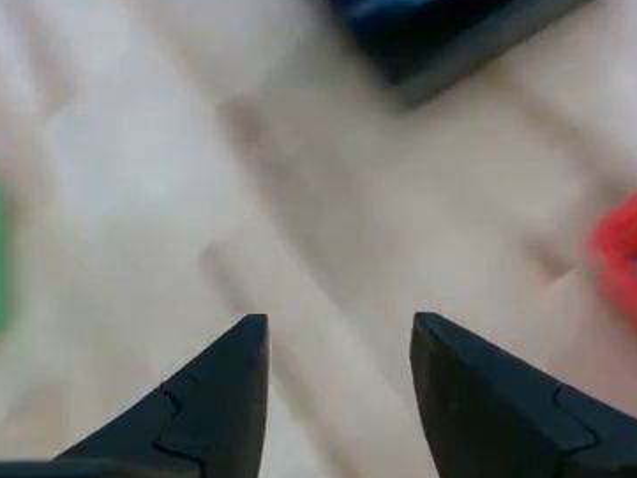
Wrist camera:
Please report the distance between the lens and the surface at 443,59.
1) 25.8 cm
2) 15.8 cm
1
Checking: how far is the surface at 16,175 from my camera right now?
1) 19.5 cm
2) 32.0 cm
2
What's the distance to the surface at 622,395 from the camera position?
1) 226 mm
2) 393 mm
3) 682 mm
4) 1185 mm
1
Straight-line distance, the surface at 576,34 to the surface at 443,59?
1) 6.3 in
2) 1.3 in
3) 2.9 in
3
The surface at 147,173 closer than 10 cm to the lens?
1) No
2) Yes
1
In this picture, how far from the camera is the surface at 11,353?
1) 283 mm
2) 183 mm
1
